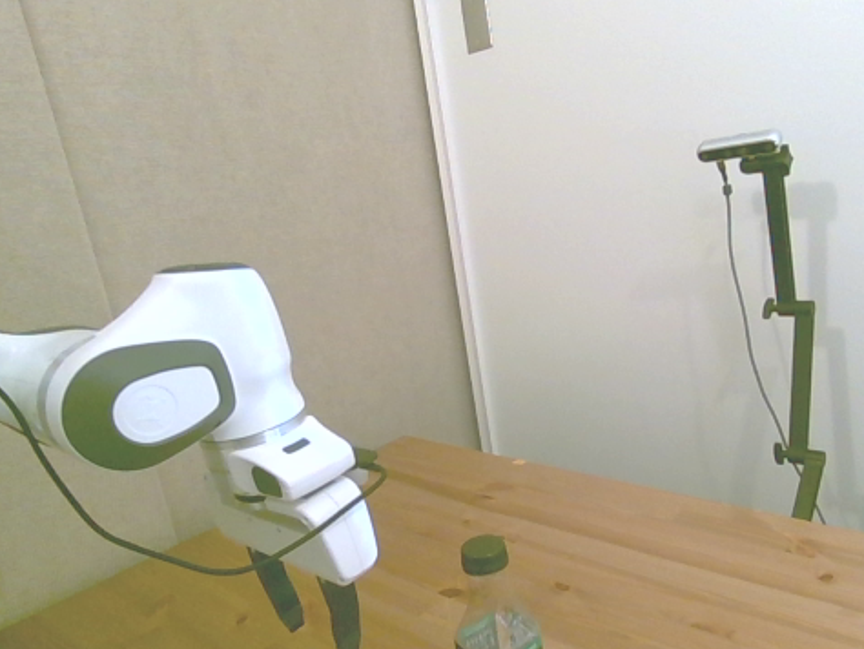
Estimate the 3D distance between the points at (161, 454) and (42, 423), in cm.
9.3
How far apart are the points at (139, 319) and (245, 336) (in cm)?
7.2
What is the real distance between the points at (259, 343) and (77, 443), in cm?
13.8
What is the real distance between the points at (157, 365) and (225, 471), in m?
0.119
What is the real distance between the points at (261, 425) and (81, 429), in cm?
12.6
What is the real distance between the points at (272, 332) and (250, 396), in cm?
5.2
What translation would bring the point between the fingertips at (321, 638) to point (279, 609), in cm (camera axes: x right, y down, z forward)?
-4.2, -2.3, 1.1
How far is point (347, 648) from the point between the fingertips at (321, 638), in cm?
5.1
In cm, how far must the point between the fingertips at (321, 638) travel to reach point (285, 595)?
5.4
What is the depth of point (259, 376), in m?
0.551
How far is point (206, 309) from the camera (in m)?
0.524
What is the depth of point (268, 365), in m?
0.555
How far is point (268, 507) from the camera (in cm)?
59.9
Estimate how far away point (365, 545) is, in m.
0.564
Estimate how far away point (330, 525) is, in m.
0.543
